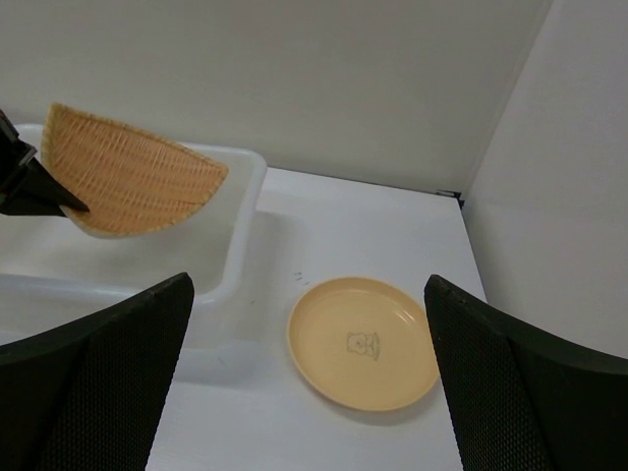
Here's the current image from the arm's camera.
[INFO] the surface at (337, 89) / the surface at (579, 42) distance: 38.2 cm
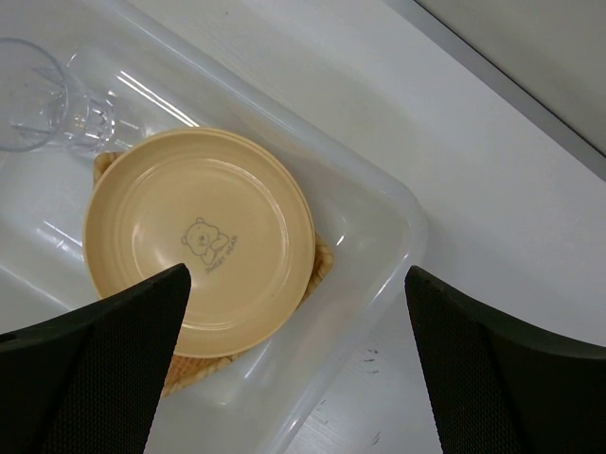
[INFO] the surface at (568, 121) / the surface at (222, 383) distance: 47.0 cm
